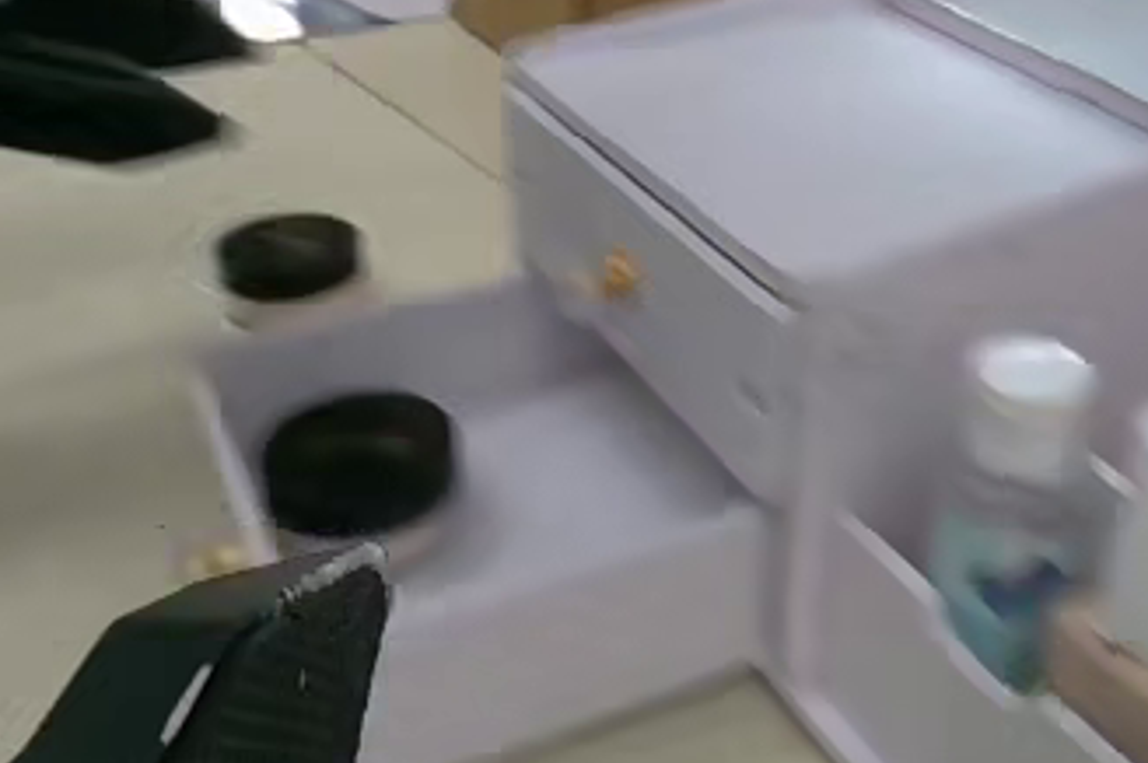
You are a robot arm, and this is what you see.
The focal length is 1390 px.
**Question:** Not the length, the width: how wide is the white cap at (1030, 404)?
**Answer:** 0.9 inches.

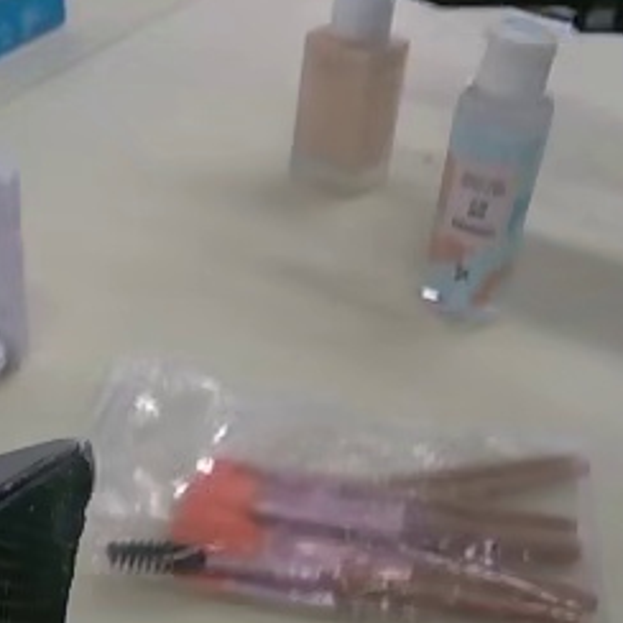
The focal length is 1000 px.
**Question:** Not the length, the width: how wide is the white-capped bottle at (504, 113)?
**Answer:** 1.2 inches.

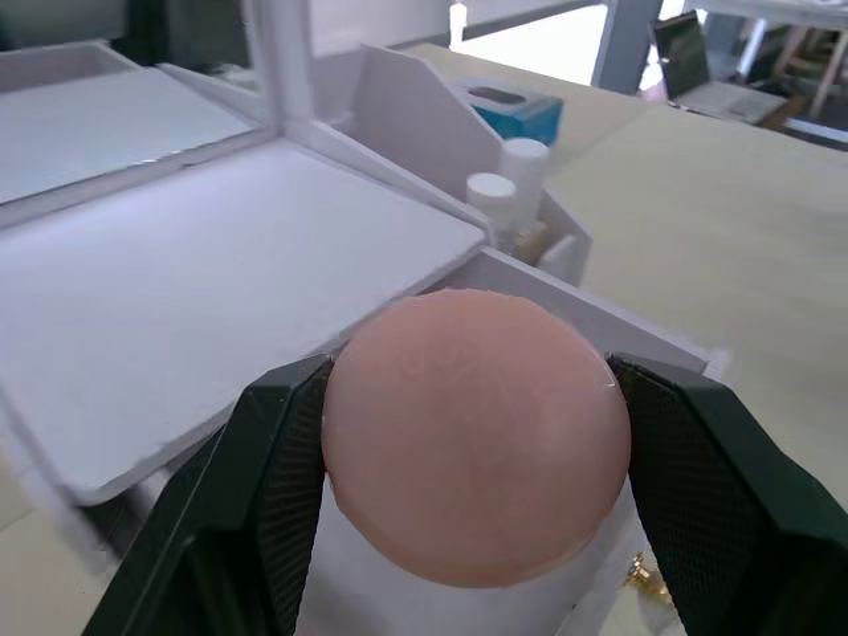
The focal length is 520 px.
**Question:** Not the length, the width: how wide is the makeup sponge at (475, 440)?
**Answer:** 2.0 inches.

